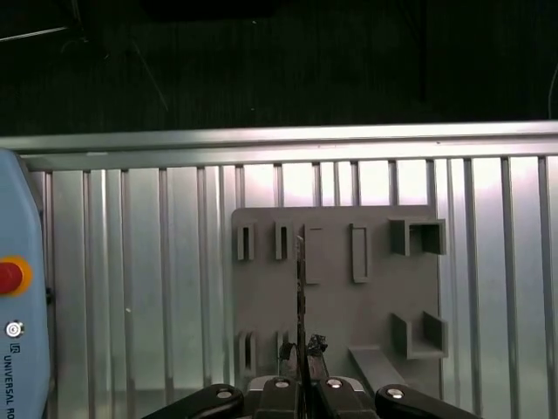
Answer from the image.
From the viewpoint of this photo, pixel x=28, y=164 is 14 inches away.
Out of pixel x=397, y=65 and pixel x=162, y=268, closest to the camera is pixel x=162, y=268.
The estimated depth of pixel x=26, y=286 from the camera is 13 inches.
Relative to the camera, pixel x=557, y=181 sits at a depth of 14 inches.
